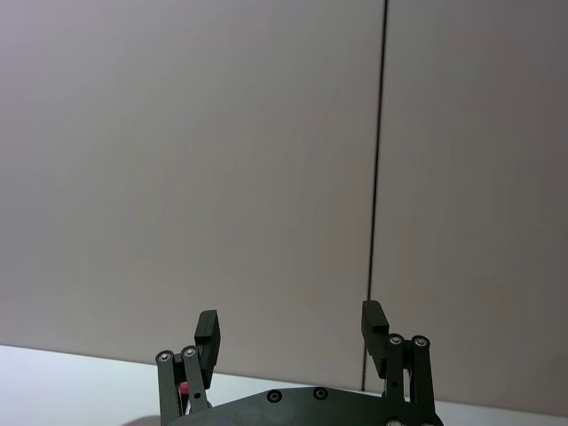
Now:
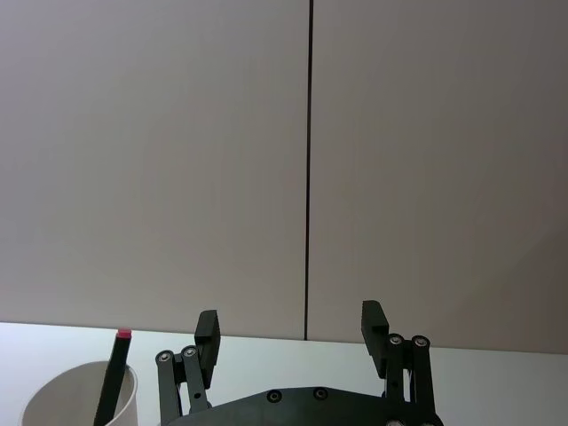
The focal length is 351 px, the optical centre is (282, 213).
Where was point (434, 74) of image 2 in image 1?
[520, 111]
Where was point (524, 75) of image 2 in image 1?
out of view
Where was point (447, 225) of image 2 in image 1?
[531, 276]
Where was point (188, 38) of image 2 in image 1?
[253, 77]
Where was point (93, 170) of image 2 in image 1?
[150, 206]
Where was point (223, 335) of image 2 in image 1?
[272, 379]
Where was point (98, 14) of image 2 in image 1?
[165, 55]
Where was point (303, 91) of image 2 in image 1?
[371, 130]
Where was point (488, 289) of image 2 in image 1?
out of view
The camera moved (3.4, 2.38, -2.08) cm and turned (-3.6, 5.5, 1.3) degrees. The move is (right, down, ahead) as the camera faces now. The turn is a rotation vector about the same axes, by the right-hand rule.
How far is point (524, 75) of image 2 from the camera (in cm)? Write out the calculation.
Same point in image 1: out of view, so can't triangulate
Depth by eye ≈ 36.1 cm
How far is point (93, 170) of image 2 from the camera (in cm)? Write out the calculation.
Same point in image 1: (150, 206)
Lens distortion: small
Without the rotation = (150, 206) rotated by (3.6, -5.5, -1.3) degrees = (109, 187)
Parallax in y = 187 − 170 = 17 px
Pixels from centre = 187 − 213 = -26 px
Depth = (focal length × move down − pixels from centre × move ahead) / parallax = (351 × 2.38 − (-26) × (-2.08)) / 17 = (835.38 − 54.08) / 17 = 781.3 / 17 = 46.0 cm
